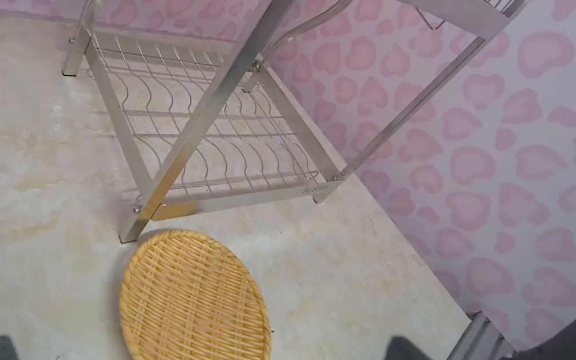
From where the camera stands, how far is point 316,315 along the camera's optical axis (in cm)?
55.0

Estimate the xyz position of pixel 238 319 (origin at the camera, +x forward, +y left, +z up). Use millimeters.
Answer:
(447, 61, -146)

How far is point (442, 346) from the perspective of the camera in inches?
27.38

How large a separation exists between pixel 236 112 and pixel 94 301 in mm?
439

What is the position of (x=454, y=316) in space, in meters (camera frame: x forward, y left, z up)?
(0.769, -0.269, -0.215)

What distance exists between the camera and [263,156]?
688 millimetres

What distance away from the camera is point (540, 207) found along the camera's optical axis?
0.778 metres

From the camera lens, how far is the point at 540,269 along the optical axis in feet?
2.604

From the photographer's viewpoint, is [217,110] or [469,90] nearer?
[217,110]

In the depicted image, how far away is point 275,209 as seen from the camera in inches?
24.58

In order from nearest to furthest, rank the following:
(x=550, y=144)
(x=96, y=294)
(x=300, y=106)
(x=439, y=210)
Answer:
(x=96, y=294) → (x=550, y=144) → (x=439, y=210) → (x=300, y=106)

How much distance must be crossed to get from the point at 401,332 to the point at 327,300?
0.137 meters

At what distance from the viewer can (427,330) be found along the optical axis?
0.690m

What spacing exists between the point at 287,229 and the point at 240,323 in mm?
194

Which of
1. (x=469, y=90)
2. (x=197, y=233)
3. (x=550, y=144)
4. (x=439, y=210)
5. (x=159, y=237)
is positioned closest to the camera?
(x=159, y=237)

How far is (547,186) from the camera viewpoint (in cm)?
76.8

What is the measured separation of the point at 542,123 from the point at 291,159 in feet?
1.363

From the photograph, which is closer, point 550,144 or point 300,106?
point 550,144

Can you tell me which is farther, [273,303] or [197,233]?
[273,303]

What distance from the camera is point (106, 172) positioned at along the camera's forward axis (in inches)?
17.66

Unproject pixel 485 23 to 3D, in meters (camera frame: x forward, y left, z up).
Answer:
(0.492, -0.219, 0.173)

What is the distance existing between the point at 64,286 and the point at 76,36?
312mm

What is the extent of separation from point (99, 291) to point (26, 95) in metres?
0.263
